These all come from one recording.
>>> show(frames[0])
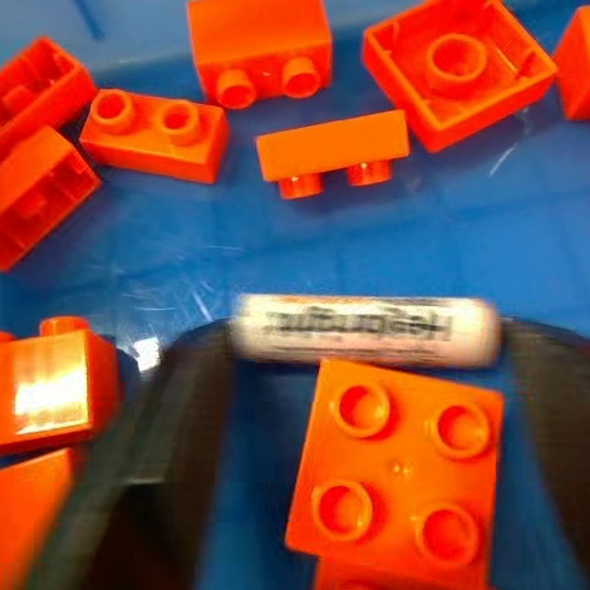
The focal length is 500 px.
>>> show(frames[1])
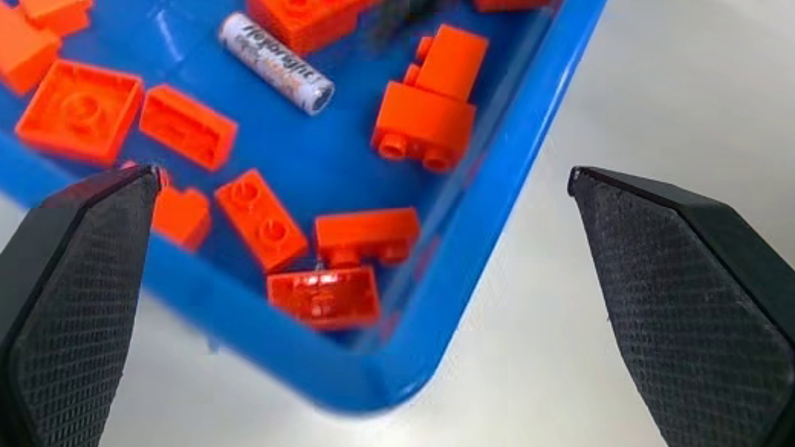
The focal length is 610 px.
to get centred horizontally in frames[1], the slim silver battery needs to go right.
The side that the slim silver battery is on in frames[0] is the right.
